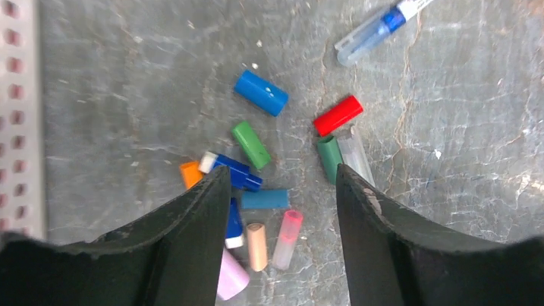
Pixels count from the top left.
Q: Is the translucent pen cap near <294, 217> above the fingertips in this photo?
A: no
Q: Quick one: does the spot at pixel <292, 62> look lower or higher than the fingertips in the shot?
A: higher
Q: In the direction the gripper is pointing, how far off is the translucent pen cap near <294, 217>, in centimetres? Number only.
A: 1.3
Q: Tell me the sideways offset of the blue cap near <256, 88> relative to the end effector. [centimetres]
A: 1.5 left
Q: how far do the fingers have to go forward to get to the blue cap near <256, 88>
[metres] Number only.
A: 0.061
